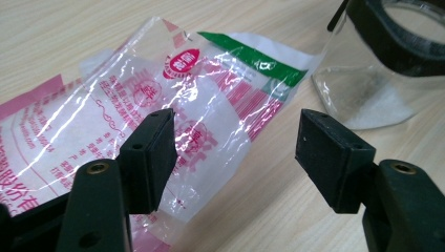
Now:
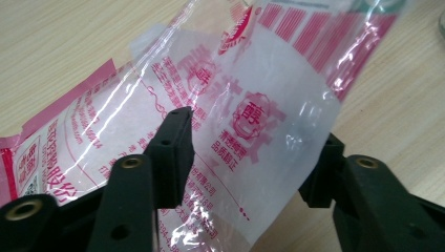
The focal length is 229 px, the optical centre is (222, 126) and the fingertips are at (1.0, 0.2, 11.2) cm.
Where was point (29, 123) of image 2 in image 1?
out of view
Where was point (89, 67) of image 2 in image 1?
[27, 75]
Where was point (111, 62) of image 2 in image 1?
[59, 77]
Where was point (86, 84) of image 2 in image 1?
[32, 96]
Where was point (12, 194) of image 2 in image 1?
out of view
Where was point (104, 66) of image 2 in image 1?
[51, 81]
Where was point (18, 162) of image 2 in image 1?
out of view
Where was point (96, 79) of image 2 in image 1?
[43, 92]
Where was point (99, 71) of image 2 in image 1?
[46, 85]
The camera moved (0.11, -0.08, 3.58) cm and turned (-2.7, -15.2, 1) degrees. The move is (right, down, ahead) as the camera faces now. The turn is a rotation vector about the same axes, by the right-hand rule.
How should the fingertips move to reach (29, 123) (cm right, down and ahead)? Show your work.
Same point in image 1: out of view, so can't triangulate
Estimated depth ~ 14.5 cm
Right of the camera ~ -12.4 cm
Down from the camera ~ -0.2 cm
Offset = (right, down, depth) - fingertips = (-12.4, -0.2, 14.5) - (1.0, 0.2, 11.2) = (-13.4, -0.4, 3.3) cm
Would the fingertips close on that exact spot? no
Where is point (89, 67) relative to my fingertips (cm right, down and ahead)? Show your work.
Same point in image 1: (27, 75)
Lens distortion: small
Without the rotation = (27, 75) rotated by (2.7, 15.2, -1) degrees = (112, 75)
Disparity in x = 112 - 89 = 23 px
Pixels from centre = 112 - 222 = -110 px
Depth = (focal length * move right - pixels from centre * move ahead) / disparity = (229 * 0.11 - (-110) * 3.58) / 23 = (25.19 - (-393.8)) / 23 = 418.99 / 23 = 18.2 cm
Right of the camera = (x - centre x) * depth / focal length = (89 - 222) * 18.2 / 229 = -10.6 cm
Down from the camera = (y - centre y) * depth / focal length = (67 - 126) * 18.2 / 229 = -4.7 cm
Offset = (right, down, depth) - fingertips = (-10.6, -4.7, 18.2) - (1.0, 0.2, 11.2) = (-11.6, -4.9, 7.0) cm
Would the fingertips close on that exact spot? no
